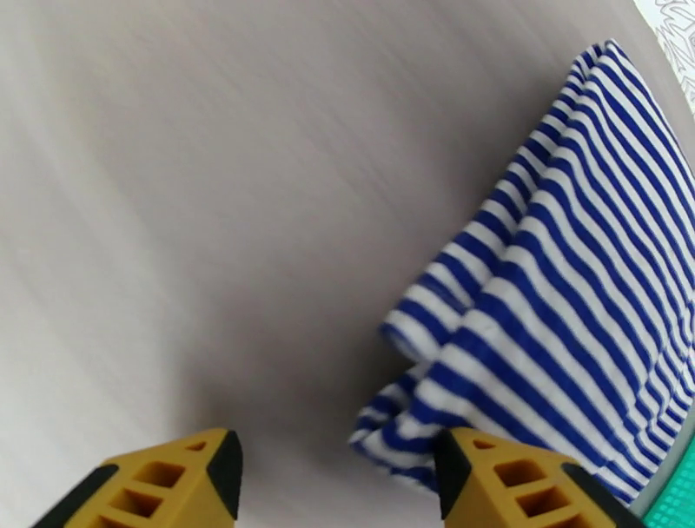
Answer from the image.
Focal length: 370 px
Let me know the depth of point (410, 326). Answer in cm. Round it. 9cm
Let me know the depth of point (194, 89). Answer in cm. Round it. 9cm
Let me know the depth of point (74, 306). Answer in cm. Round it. 8cm
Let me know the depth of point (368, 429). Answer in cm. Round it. 9cm
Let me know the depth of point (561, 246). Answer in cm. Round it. 8cm
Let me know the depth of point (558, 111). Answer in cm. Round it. 10cm
